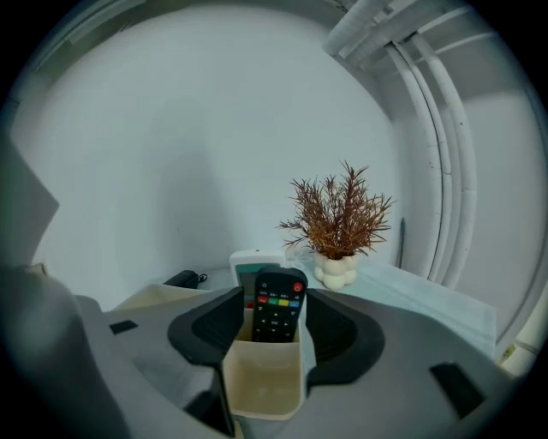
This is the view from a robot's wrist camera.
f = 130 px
viewer distance to the black remote control - 103 millimeters
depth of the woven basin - Not in the image
